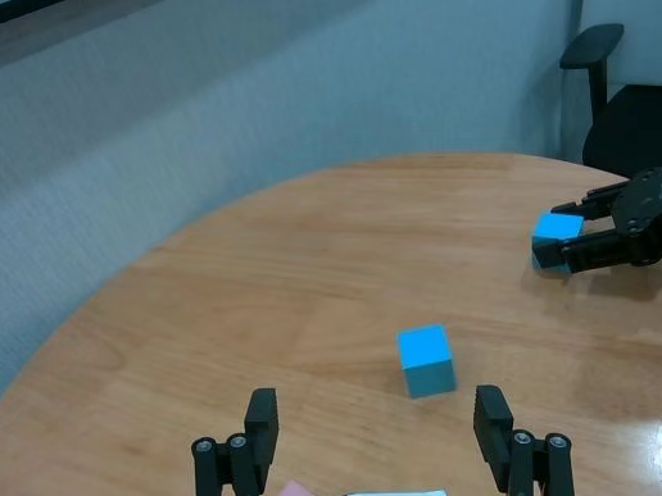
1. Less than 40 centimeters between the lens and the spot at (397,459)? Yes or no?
yes
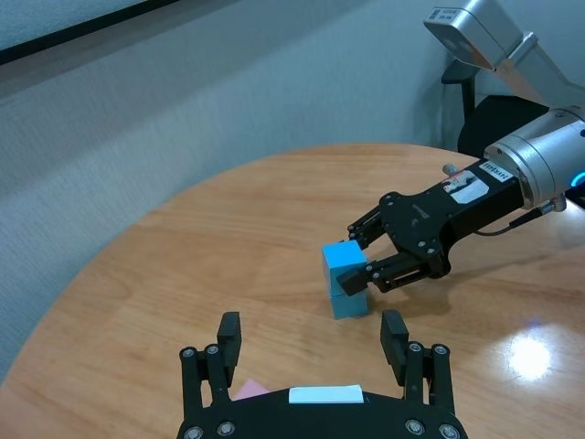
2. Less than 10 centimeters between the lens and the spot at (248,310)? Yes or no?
no
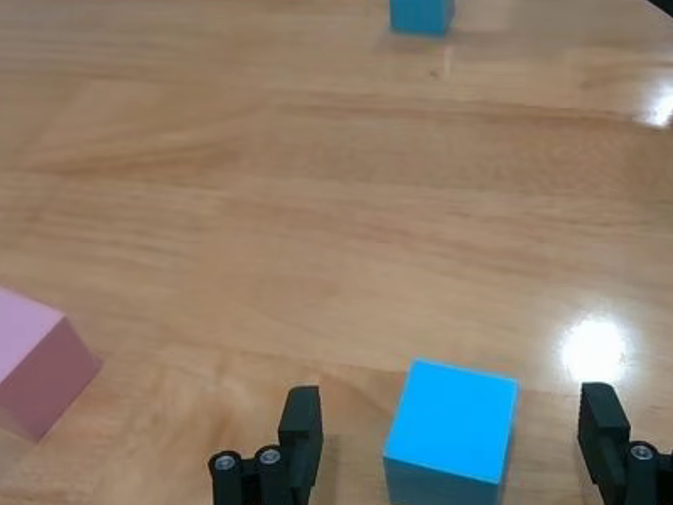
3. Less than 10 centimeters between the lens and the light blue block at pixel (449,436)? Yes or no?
no
